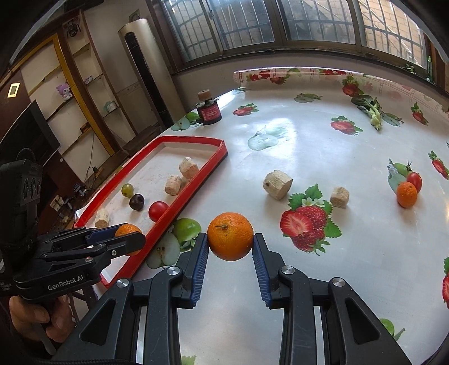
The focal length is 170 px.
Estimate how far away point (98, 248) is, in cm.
10.8
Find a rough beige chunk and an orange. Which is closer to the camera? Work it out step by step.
Rough beige chunk: pixel (276, 183), depth: about 19.7 cm
Orange: pixel (229, 232), depth: about 10.7 cm
Depths: 10.7 < 19.7
Closer to the camera: orange
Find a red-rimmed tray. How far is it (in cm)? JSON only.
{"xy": [161, 226], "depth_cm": 21.2}
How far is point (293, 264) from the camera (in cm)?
15.9
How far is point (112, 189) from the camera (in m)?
0.32
